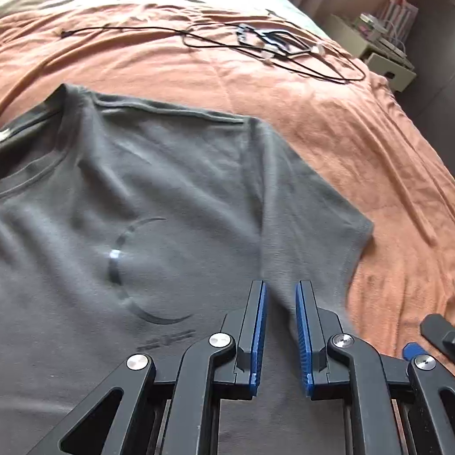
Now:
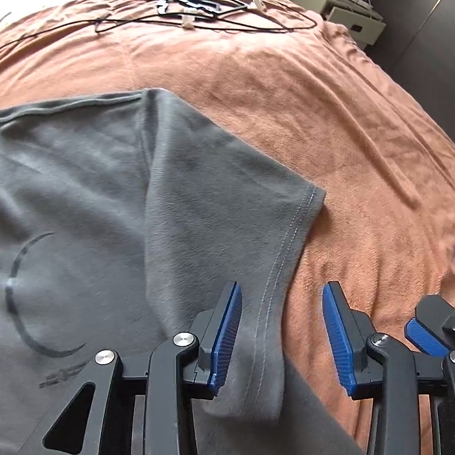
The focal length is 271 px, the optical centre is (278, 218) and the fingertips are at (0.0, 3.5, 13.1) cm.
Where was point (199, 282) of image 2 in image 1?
[303, 273]
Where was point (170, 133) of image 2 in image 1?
[277, 160]
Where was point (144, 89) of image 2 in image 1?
[245, 116]
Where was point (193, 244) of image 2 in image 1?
[299, 246]
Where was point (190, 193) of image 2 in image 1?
[293, 209]
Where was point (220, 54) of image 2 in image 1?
[300, 98]
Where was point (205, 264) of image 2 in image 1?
[305, 261]
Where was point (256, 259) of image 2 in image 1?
[329, 264]
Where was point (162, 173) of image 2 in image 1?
[278, 191]
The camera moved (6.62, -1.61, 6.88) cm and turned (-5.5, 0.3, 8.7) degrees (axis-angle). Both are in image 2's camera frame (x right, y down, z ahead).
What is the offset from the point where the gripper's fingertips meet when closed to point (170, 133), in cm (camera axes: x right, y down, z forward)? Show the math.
Same point in image 1: (277, 160)
Lens distortion: too large to triangulate
Estimated depth ≈ 19.6 cm
Right of the camera ≈ -8.7 cm
Down from the camera ≈ -6.8 cm
Offset = (right, down, depth) − fingertips = (-8.7, -6.8, 19.6) − (0.0, 3.5, 13.1) = (-8.7, -10.3, 6.5) cm
Between the fingers? no
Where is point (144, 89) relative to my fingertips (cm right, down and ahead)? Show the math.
Same point in image 1: (245, 116)
Lens distortion: too large to triangulate
Estimated depth ≈ 21.2 cm
Right of the camera ≈ -12.7 cm
Down from the camera ≈ -12.2 cm
Offset = (right, down, depth) − fingertips = (-12.7, -12.2, 21.2) − (0.0, 3.5, 13.1) = (-12.7, -15.7, 8.1) cm
Between the fingers? no
